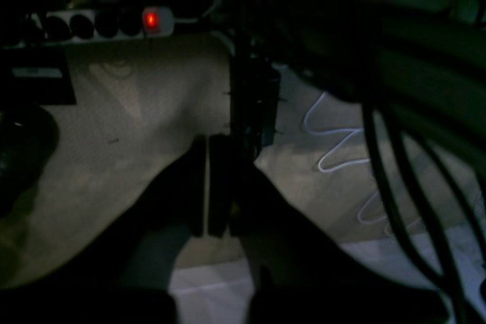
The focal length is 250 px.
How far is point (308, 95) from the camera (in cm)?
74.2
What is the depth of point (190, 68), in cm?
60.4
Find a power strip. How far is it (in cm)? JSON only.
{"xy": [101, 25], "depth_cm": 43.5}
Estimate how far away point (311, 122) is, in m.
0.799
